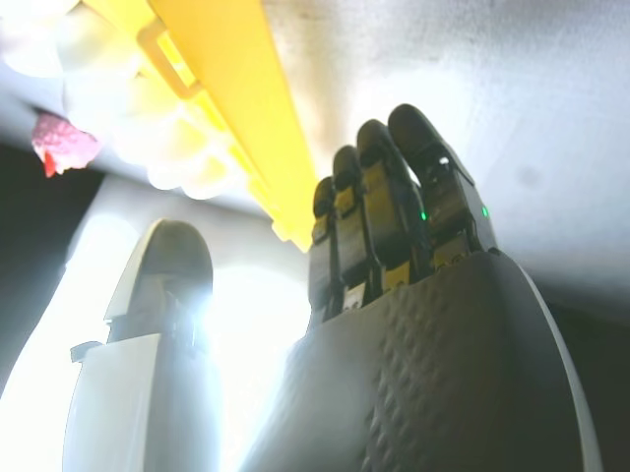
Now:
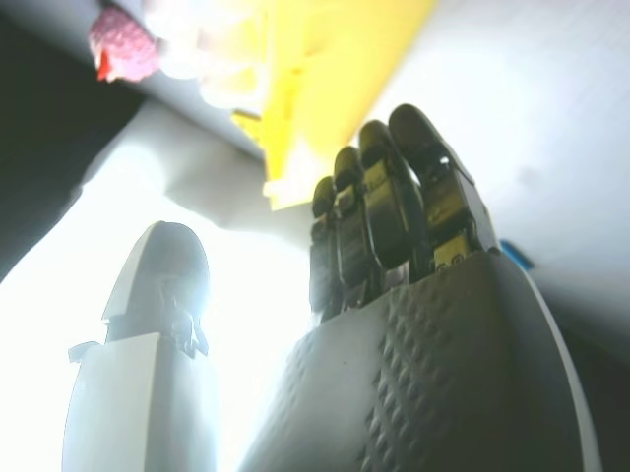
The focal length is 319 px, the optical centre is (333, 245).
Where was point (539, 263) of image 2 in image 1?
hidden
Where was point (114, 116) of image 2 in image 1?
[82, 196]
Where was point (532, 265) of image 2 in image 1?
hidden
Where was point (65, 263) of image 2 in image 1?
[66, 334]
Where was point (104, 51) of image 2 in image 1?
[47, 152]
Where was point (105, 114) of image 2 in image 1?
[74, 196]
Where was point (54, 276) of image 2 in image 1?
[60, 348]
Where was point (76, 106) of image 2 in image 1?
[48, 196]
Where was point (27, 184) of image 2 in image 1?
[22, 275]
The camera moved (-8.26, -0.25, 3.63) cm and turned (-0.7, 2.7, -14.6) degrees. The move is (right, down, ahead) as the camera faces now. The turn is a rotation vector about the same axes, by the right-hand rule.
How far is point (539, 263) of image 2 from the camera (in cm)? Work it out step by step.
Match in image 1: hidden, so can't triangulate
Estimated depth ≈ 27.6 cm
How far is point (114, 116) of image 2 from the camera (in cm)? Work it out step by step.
Match in image 1: (82, 196)
Lens distortion: small
Without the rotation = (82, 196) rotated by (0.7, -2.7, 14.6) degrees = (78, 124)
Shift in x = 78 - 114 = -36 px
Pixels from centre = 78 - 333 = -255 px
Depth = (focal length * move right - pixels from centre * move ahead) / shift = (319 * (-8.26) - (-255) * 3.63) / (-36) = (-2634.94 - (-925.65)) / (-36) = -1709.29 / (-36) = 47.5 cm
